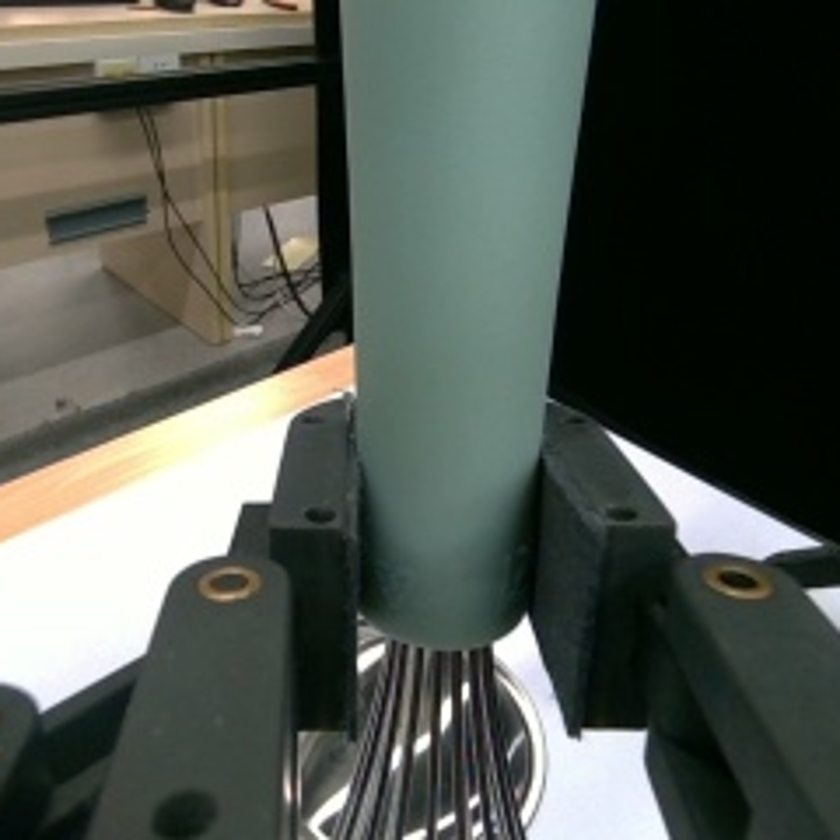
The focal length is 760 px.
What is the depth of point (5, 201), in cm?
137.4
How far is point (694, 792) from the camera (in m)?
0.068
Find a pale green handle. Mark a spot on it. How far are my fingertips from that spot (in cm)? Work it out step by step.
Where the fingertips would meet: at (422, 470), depth ≈ 11.4 cm
Pale green handle: at (467, 68), depth ≈ 7.0 cm
Ahead = object depth - fingertip depth = 7.0 - 11.4 = -4.4 cm
Right of the fingertips ≈ 0.1 cm
Down from the fingertips ≈ -4.0 cm
Distance = √(ahead² + right² + down²) = √((-4.4)² + 0.1² + (-4.0)²) = 5.9 cm
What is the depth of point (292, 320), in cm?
197.0
